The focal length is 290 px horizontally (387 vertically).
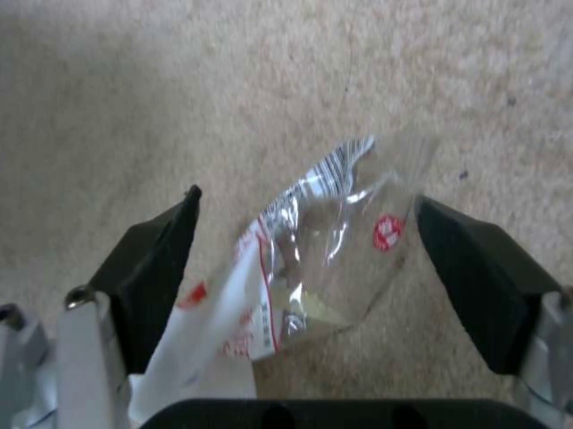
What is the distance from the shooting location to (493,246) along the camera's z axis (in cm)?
8.8

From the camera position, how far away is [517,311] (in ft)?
0.246

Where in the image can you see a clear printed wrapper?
(334, 238)

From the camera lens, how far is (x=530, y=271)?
0.261 feet

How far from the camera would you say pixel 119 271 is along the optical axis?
81 millimetres

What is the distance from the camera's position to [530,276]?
0.256 ft

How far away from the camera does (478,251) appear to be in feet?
0.290

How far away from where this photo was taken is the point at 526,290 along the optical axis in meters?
0.074
